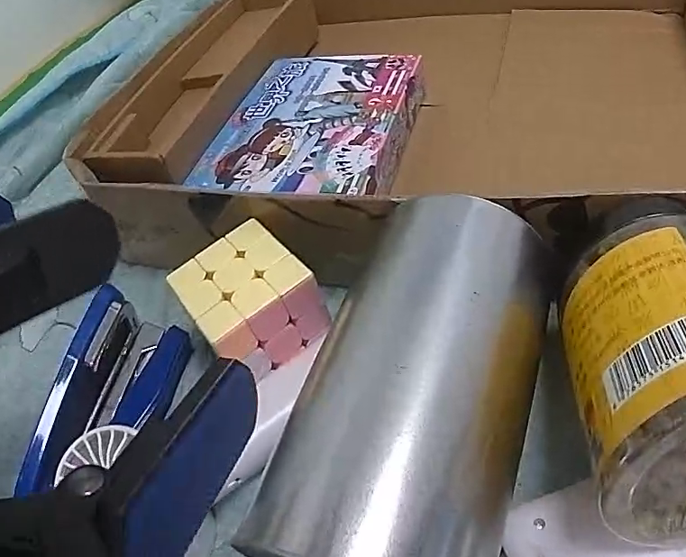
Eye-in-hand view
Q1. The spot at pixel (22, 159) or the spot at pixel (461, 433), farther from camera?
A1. The spot at pixel (22, 159) lies farther out.

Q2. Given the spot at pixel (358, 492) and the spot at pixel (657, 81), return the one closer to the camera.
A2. It looks like the spot at pixel (358, 492) is nearer.

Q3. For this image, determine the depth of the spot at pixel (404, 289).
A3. That's 20.0 cm.

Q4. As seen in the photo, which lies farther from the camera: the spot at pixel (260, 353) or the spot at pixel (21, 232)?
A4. The spot at pixel (260, 353) is further away.

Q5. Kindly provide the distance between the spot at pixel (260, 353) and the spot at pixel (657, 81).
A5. It comes to 34.5 cm.

